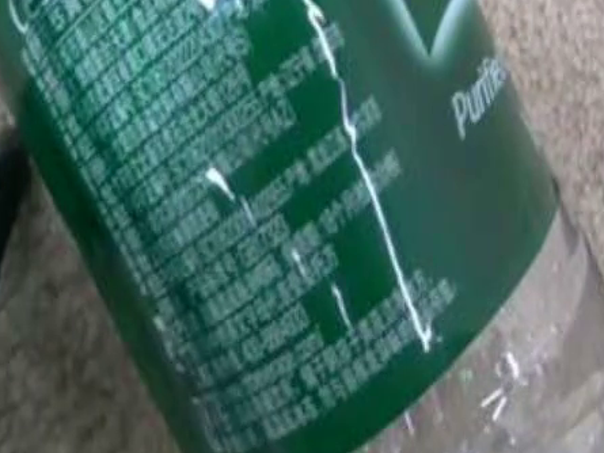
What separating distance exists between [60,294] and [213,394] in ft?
0.137

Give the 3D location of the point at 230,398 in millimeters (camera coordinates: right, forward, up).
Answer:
(-11, 100, -19)

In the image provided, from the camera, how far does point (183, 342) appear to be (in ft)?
0.324

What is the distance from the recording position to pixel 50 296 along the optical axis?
0.125 m

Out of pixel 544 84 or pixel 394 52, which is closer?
pixel 394 52

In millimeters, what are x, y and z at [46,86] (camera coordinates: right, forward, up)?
(-35, 88, 14)

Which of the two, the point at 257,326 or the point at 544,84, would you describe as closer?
the point at 257,326

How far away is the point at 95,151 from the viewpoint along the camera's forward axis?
8.9cm

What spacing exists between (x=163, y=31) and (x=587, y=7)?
12.4cm

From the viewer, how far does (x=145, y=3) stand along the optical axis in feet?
0.270

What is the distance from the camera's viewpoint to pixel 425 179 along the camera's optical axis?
0.316 ft

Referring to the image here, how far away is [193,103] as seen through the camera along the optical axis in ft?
0.280

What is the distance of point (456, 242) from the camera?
0.097m

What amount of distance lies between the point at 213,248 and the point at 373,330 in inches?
0.95

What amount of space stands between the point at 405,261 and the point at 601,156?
98 mm

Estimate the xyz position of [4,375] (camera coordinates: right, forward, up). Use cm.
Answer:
(-5.5, 12.2, -2.1)

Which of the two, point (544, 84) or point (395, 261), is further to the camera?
point (544, 84)

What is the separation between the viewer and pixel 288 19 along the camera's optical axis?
0.087 meters

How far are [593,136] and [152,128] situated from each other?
0.125 metres

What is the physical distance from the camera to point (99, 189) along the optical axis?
0.091 meters

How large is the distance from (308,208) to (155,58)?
1.02 inches
